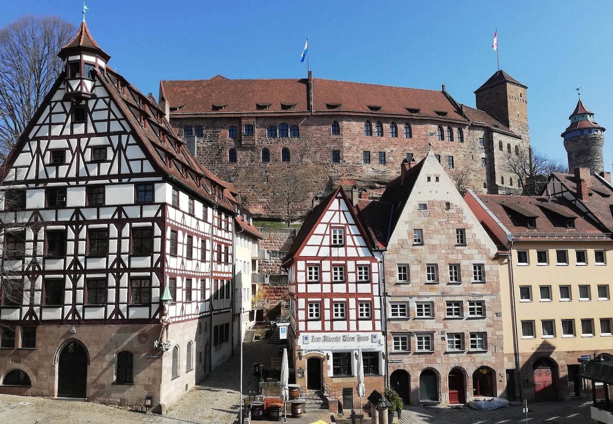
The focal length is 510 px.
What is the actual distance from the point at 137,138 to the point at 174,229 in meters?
4.41

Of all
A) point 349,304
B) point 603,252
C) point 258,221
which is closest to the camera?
point 349,304

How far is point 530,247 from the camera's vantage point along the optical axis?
2892cm

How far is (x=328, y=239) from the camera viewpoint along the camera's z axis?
26.2 m

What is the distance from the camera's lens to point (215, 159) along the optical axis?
2301 inches

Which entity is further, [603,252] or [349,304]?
[603,252]

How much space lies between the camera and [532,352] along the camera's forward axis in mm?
27777

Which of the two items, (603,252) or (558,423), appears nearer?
(558,423)

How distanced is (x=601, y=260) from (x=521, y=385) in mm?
9170

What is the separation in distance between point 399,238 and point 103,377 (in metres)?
15.8

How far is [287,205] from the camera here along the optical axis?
55.9m

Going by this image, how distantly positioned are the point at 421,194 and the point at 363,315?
7342mm

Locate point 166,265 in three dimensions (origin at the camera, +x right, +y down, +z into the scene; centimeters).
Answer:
(-607, 232, 2185)

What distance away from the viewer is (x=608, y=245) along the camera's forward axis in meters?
30.5

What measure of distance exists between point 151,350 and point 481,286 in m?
17.1

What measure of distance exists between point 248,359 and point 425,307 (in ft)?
38.3

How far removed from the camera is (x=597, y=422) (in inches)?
904

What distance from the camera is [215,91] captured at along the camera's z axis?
199 feet

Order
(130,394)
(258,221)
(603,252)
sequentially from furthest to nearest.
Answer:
1. (258,221)
2. (603,252)
3. (130,394)

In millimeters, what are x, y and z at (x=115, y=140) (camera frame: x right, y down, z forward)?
(-8640, -3236, 22851)

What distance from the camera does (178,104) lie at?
5859cm

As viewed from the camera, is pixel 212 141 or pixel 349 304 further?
pixel 212 141

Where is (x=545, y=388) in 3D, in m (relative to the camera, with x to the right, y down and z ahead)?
(12.91, 9.52, 27.75)
